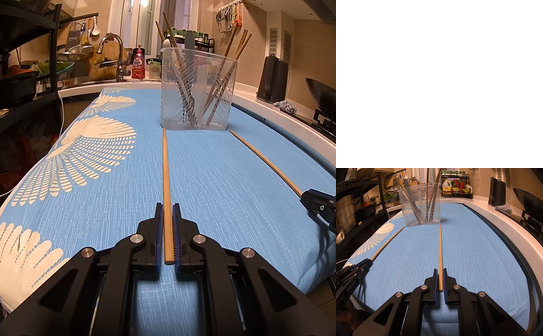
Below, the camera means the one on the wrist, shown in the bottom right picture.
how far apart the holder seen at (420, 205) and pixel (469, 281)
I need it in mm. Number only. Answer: 273
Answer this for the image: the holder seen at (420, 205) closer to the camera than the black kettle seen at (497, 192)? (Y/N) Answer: Y
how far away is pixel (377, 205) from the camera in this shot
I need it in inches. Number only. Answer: 23.2
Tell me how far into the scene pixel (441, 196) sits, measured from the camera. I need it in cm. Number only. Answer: 102.7
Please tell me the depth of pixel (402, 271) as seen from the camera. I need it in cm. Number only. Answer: 13.4
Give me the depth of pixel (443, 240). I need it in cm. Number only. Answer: 20.3
